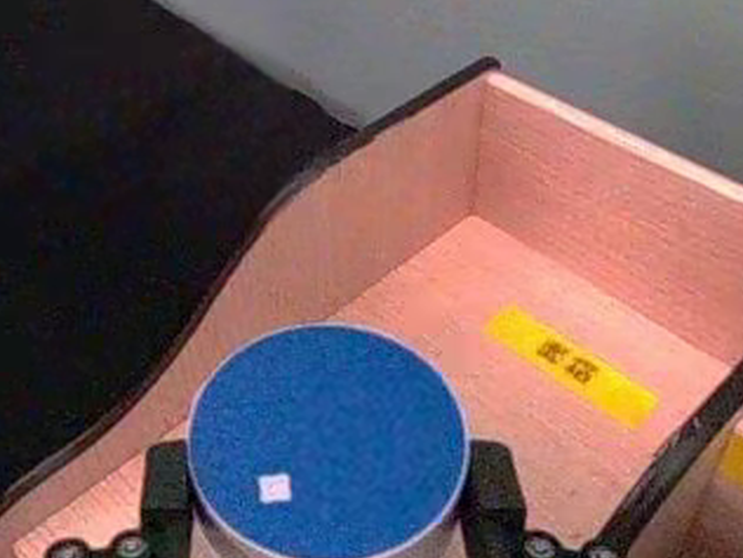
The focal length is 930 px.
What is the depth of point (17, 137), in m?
0.498
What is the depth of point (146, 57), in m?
0.553
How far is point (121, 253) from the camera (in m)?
0.423
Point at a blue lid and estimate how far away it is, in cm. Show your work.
Pixel: (320, 446)
Endpoints: (186, 446), (469, 446)
Span in the image = 469 - 186 = 283 px
Actual span: about 4.4 cm
Distance = focal length * actual span / span in the image = 930 * 4.4 / 283 = 14.5 cm
